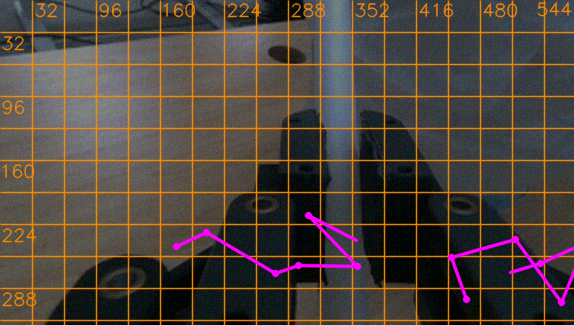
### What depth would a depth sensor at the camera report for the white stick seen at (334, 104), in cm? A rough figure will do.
Approximately 12 centimetres

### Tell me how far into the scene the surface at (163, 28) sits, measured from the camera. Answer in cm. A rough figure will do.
Approximately 178 centimetres

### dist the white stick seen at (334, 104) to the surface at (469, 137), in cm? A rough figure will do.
Approximately 12 centimetres

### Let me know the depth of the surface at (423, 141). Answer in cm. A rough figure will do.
Approximately 21 centimetres

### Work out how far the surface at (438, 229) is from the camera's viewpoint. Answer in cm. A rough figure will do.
Approximately 7 centimetres

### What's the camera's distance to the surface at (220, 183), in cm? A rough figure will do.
Approximately 32 centimetres

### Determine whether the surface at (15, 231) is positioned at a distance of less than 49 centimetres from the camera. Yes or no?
Yes

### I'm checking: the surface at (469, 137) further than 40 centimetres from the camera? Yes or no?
No

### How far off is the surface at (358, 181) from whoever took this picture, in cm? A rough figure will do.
Approximately 11 centimetres

